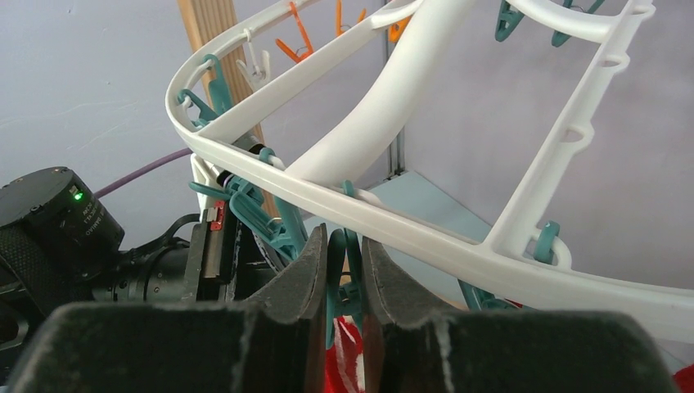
Could you tell me how far apart the spot at pixel <136, 101> and the spot at pixel <98, 113> really are? In mm, please. roughly 55 millimetres
Which object, the spot at pixel <522, 300> or the spot at pixel <194, 269>, has more distance to the camera? the spot at pixel <194, 269>
If I'm looking through this camera, how far away is the spot at pixel <136, 101>? In mm, please. roughly 544 millimetres
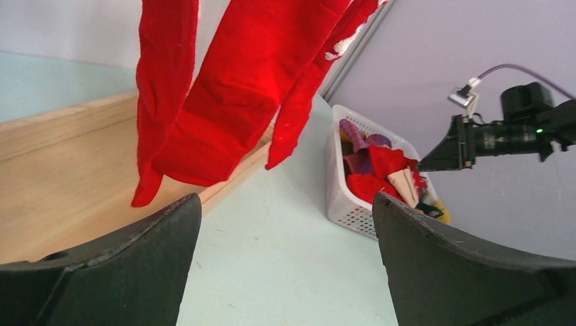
Could you tell me how far apart the spot at pixel <386, 165> and the spot at pixel <12, 193> really are? In mm, please. roughly 566 millimetres
Which object, the spot at pixel <12, 193> or the spot at pixel <285, 246>, has more distance to the camera? the spot at pixel <285, 246>
If I'm looking through this camera, how far away is the spot at pixel <212, 66>? In mm, please. roughly 211 millimetres
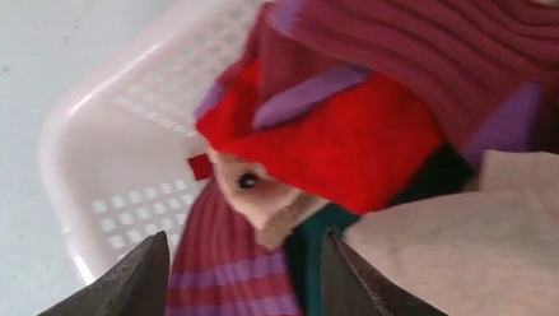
Could you tell me how far apart the spot at pixel <14, 47> and the spot at pixel <354, 101> really are? In mm, please. roughly 300 millimetres
Which object, the spot at pixel <515, 138> or the spot at pixel <59, 278>, has more distance to the camera? the spot at pixel <59, 278>
If I'm looking through this camera, how far away is the spot at pixel <51, 42>? In mm, please. roughly 392 millimetres
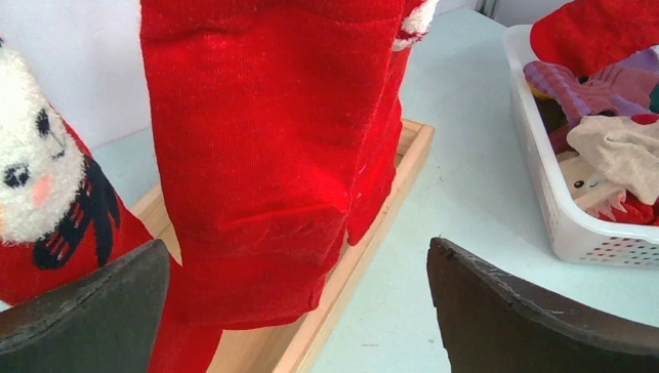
Could you tell me how far apart the spot at pixel <105, 84> and the spot at pixel <505, 329> really are? In mm, please. roughly 567 millimetres
Which object, the spot at pixel <110, 113> or the spot at pixel <157, 205>, has more distance to the camera? the spot at pixel <110, 113>
If I'm looking through this camera, how far away is the spot at pixel <105, 84>? In mm, please. roughly 536 millimetres
